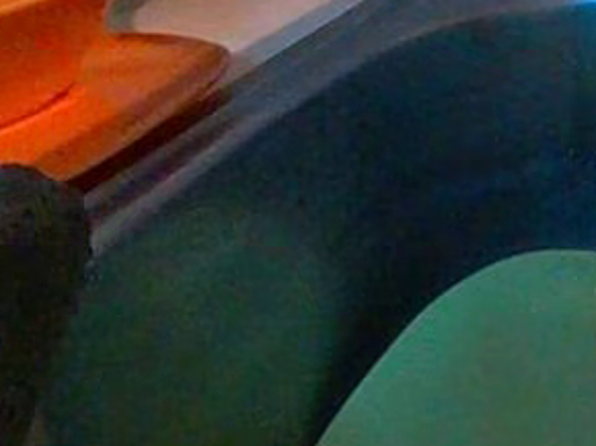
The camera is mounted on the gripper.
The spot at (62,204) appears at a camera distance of 9.6 cm.
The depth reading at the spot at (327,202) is 36.9 cm.
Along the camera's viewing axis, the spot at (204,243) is 31.2 cm out.
